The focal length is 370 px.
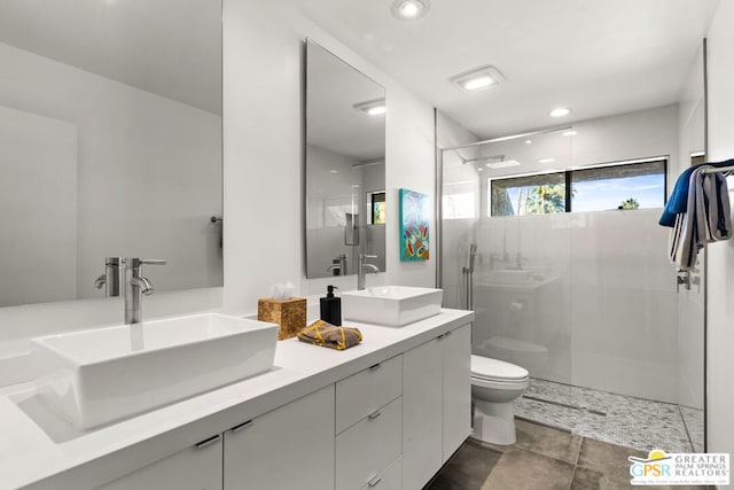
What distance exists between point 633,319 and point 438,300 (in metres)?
1.94

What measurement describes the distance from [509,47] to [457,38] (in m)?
0.35

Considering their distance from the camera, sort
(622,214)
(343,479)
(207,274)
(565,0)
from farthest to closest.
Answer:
(622,214)
(565,0)
(207,274)
(343,479)

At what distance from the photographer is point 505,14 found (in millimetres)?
1854

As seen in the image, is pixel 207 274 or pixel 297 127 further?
pixel 297 127

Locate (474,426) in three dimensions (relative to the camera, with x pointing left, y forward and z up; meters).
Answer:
(-0.70, 2.41, -1.17)

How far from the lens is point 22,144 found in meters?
1.03

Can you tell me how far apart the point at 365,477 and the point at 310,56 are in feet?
6.18

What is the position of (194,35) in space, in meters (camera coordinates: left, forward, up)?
(0.66, 1.43, 0.81)

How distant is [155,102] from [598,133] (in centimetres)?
344

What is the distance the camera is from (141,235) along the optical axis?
4.16 ft

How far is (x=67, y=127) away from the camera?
3.67 feet

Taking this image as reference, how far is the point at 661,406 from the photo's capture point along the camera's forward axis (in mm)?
2811

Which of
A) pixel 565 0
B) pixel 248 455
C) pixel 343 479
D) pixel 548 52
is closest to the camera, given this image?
pixel 248 455

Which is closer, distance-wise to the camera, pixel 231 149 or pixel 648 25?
pixel 231 149

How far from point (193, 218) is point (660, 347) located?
338 centimetres

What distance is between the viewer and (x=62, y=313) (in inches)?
43.9

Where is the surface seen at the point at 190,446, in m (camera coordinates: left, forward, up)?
(0.38, 0.81, -0.44)

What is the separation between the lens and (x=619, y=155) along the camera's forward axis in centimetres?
312

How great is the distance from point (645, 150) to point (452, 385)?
8.60ft

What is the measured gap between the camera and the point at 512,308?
286cm

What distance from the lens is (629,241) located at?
2891 mm

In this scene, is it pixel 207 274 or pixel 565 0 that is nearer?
pixel 207 274
